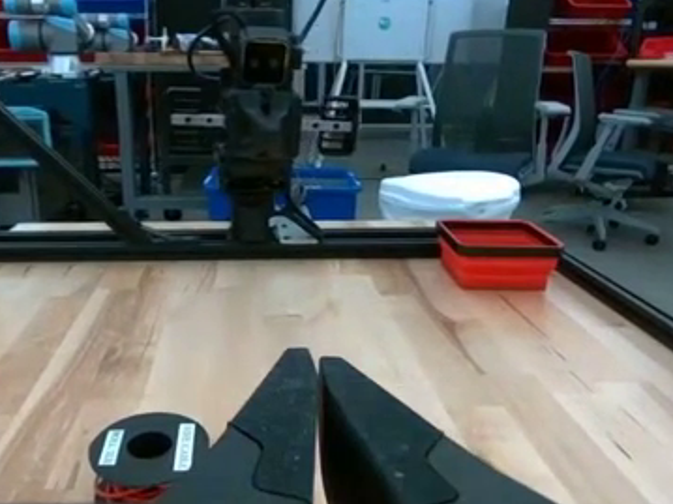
Q: Distance between end-effector fingertips and the spool at (147, 450)?
A: About 26.2 cm.
